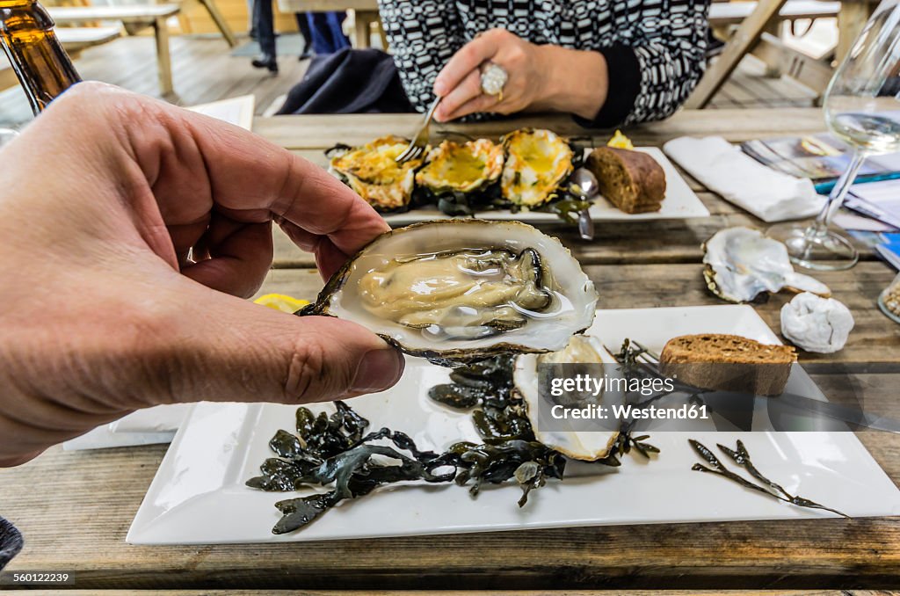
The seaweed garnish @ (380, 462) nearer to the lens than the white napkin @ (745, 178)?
Yes
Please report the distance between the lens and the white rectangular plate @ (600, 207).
49.9 centimetres
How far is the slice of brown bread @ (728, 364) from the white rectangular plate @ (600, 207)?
19.1 centimetres
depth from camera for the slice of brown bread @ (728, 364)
34.7 centimetres
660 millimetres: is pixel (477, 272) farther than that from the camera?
No
